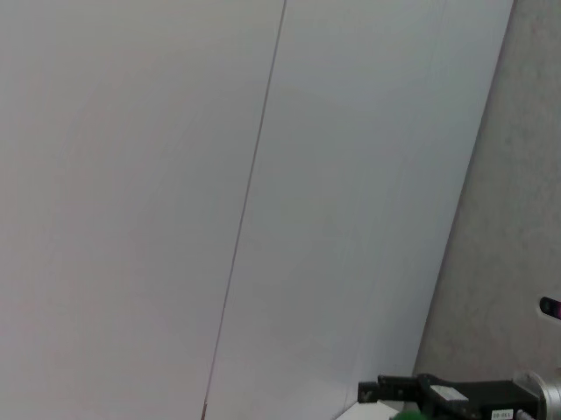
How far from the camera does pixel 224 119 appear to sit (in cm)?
45.3

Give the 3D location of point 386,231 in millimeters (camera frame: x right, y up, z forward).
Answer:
(177, -31, 850)

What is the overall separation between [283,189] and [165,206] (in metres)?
0.171

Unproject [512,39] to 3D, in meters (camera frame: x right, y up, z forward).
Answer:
(0.483, 0.352, 1.096)

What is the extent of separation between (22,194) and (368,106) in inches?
18.29

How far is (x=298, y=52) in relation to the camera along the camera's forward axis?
518 mm

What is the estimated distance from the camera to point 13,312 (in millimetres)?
333

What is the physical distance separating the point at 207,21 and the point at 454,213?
35.28 inches

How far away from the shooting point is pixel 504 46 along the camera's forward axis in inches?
43.45

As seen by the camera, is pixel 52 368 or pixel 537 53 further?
pixel 537 53

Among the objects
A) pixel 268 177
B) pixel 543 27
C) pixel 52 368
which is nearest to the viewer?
pixel 52 368

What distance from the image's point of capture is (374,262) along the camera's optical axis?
841 millimetres

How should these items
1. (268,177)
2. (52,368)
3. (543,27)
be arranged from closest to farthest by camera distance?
1. (52,368)
2. (268,177)
3. (543,27)

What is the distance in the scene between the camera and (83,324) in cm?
38.2

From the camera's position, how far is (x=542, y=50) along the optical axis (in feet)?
3.537

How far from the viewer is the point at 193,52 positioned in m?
0.403

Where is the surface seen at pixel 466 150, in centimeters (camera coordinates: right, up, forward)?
(39.8, 12.8, 111.4)

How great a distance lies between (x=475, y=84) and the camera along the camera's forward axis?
1.040 m

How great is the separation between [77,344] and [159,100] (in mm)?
184

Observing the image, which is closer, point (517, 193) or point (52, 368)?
point (52, 368)

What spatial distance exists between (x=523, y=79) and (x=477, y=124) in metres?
0.123

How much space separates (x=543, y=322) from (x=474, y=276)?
16.0 centimetres

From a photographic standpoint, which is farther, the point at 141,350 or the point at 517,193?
the point at 517,193
